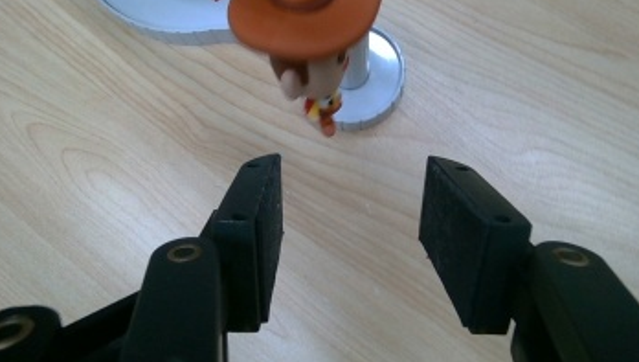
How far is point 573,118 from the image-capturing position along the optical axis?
214 millimetres

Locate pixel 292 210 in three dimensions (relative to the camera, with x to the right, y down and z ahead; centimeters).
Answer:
(-1.5, 1.6, 22.1)

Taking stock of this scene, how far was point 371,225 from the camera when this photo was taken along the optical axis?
216 millimetres

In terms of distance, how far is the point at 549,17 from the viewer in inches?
8.75

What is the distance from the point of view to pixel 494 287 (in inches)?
3.13

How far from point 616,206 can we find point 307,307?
17.0 centimetres

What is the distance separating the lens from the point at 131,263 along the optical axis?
225 mm

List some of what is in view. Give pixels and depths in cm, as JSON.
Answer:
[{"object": "cowboy figurine", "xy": [313, 17], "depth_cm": 11.6}]

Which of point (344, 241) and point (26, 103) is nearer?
point (344, 241)

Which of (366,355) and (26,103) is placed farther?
(26,103)

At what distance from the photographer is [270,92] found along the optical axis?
0.232 m

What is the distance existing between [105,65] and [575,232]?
286 mm

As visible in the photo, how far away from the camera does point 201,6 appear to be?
0.755 ft

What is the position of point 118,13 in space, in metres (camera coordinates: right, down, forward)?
(-0.120, -0.100, 0.235)

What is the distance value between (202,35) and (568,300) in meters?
0.226

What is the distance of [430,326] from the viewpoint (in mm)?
206

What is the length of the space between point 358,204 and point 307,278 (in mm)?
48

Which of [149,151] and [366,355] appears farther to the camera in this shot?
[149,151]
